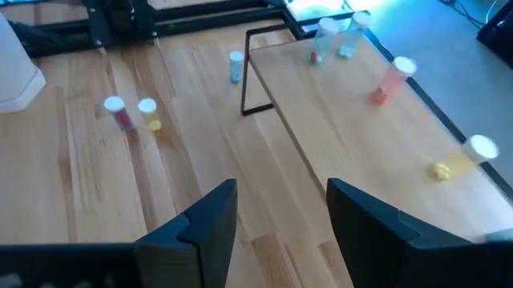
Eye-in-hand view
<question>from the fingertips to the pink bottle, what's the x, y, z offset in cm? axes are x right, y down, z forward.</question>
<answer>(14.9, -10.2, 18.5)</answer>
